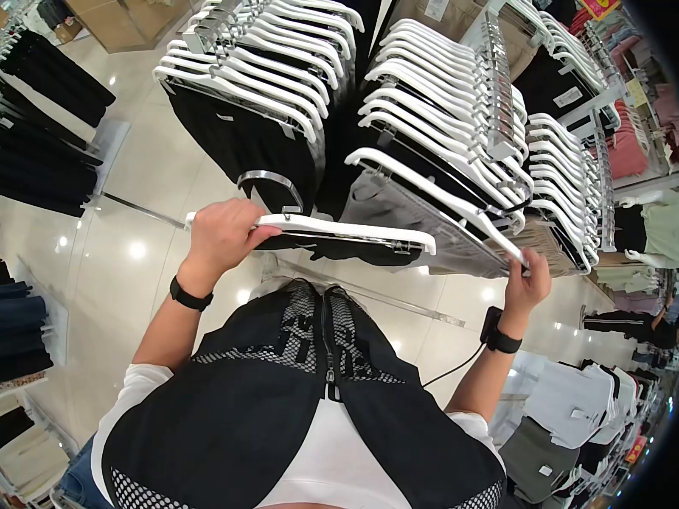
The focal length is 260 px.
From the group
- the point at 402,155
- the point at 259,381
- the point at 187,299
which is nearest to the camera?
the point at 259,381

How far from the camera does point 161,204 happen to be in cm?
132.7

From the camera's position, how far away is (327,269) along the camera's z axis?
1546 millimetres

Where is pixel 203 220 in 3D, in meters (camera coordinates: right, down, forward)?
(-0.167, -0.042, 0.290)

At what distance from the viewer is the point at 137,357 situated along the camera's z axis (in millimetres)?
288

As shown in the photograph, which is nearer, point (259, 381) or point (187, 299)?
point (259, 381)

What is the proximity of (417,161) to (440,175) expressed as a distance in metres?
0.048

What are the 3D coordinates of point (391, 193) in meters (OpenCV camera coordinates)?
(0.081, -0.092, 0.388)

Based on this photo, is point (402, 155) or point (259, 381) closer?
point (259, 381)

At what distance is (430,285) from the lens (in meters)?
1.597

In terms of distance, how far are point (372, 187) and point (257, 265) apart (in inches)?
43.40

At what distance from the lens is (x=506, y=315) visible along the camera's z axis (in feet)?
1.175

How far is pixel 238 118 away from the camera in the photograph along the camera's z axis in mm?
401

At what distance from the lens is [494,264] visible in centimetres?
39.1

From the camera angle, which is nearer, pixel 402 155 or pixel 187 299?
pixel 187 299

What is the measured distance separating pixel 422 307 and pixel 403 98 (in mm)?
1451

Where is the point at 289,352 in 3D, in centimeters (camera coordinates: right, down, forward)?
(-5.7, 11.7, 29.1)

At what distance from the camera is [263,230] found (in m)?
0.305

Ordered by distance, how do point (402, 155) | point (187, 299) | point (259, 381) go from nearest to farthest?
1. point (259, 381)
2. point (187, 299)
3. point (402, 155)

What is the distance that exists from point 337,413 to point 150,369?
270mm

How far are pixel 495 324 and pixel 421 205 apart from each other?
0.812ft

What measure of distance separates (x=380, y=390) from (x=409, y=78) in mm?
443

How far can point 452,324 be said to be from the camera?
1656 millimetres
